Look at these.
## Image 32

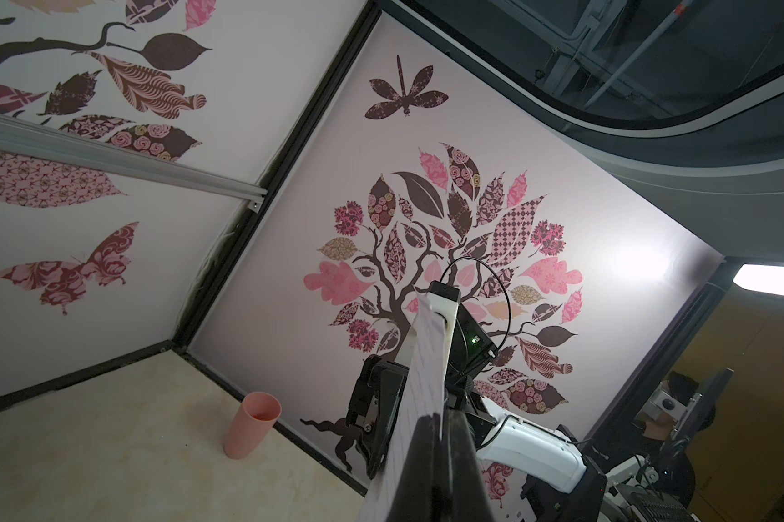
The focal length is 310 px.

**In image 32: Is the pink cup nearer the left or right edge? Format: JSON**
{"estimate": "left"}

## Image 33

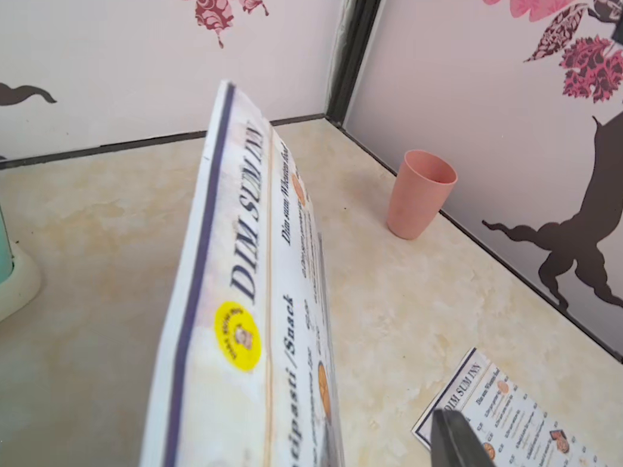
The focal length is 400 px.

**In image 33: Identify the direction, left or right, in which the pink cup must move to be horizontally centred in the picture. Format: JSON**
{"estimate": "left"}

